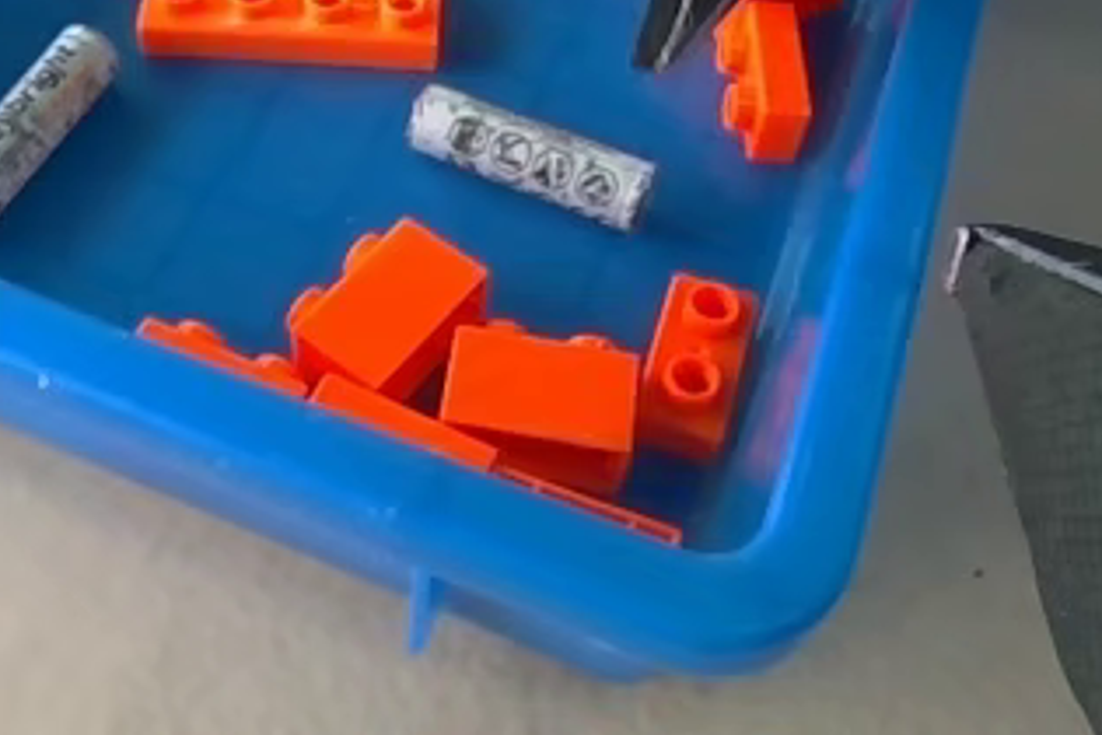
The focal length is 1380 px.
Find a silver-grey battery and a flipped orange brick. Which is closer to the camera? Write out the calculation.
Silver-grey battery: pixel (505, 148), depth ≈ 24.9 cm
Flipped orange brick: pixel (372, 330), depth ≈ 22.2 cm
Compare the depths: 22.2 < 24.9
Closer: flipped orange brick
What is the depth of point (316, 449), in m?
0.166
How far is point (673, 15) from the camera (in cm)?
23.2
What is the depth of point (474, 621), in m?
0.208
